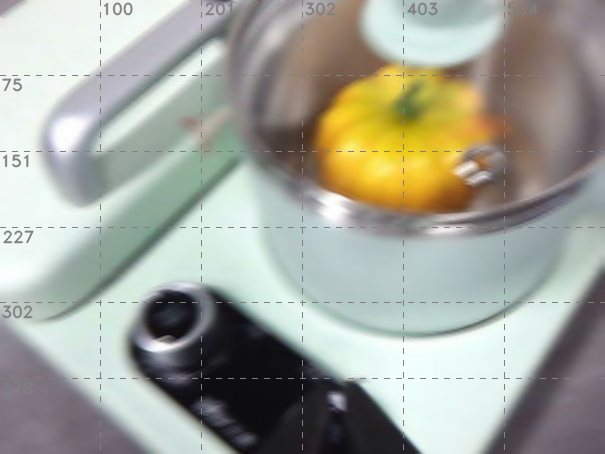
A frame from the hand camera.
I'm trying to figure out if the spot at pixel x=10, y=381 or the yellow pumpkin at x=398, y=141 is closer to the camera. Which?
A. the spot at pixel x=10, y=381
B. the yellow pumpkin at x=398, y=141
B
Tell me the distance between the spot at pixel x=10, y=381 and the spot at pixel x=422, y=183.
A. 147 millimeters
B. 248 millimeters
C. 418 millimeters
B
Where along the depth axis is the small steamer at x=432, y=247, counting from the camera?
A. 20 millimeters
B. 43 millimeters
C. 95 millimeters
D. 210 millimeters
D
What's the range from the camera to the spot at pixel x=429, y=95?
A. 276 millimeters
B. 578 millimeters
A
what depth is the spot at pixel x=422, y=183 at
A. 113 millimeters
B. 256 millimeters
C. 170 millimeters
B
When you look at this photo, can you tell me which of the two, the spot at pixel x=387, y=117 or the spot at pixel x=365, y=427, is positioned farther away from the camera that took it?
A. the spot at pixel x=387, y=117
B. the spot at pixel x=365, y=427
A
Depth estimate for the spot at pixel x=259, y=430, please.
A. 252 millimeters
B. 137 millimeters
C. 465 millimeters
A
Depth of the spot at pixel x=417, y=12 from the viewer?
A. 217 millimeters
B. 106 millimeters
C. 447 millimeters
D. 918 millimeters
A
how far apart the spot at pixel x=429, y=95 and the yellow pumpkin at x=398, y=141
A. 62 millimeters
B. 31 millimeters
B
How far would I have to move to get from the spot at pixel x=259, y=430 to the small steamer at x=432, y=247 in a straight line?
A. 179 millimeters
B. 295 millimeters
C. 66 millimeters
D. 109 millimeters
D
